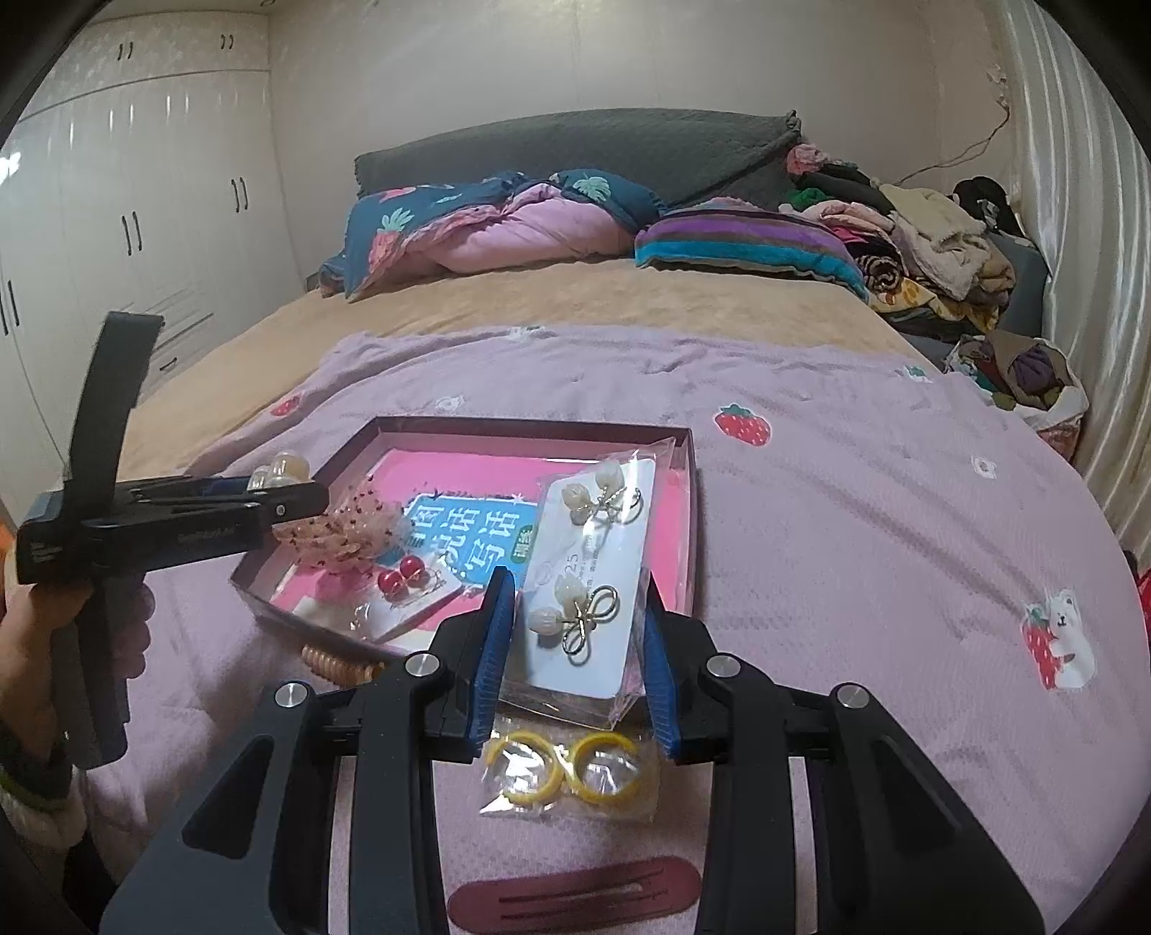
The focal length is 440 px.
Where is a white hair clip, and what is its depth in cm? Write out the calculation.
Location: (621, 508)
Opposite edges: (572, 520), (626, 486)
Apparent size = √((626 - 572)² + (520 - 486)²) = 64 px
True size ≈ 1.8 cm
Depth = focal length × true size / apparent size = 440 × 1.8 / 64 = 12.4 cm
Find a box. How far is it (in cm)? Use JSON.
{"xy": [449, 456], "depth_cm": 40.1}
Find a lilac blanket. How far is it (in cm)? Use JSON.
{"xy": [901, 540], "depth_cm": 25.7}
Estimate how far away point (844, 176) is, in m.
1.222
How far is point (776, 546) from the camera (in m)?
0.275
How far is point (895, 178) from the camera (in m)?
1.275
